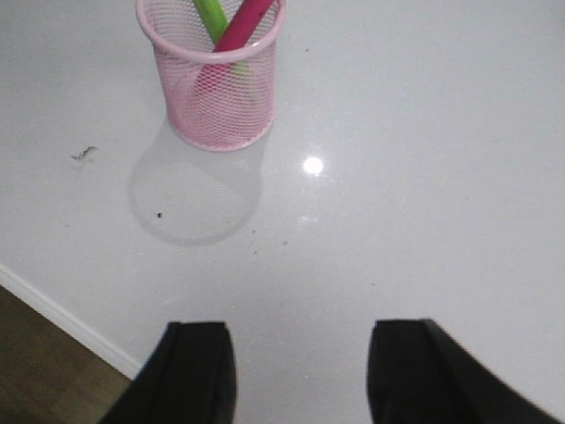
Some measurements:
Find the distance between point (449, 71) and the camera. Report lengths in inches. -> 17.4
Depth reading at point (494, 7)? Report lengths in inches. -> 18.9
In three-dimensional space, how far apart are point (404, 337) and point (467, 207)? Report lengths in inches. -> 11.8
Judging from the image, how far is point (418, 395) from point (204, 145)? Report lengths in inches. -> 12.6
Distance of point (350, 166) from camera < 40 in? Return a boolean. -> True
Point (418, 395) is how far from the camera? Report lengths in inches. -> 3.6
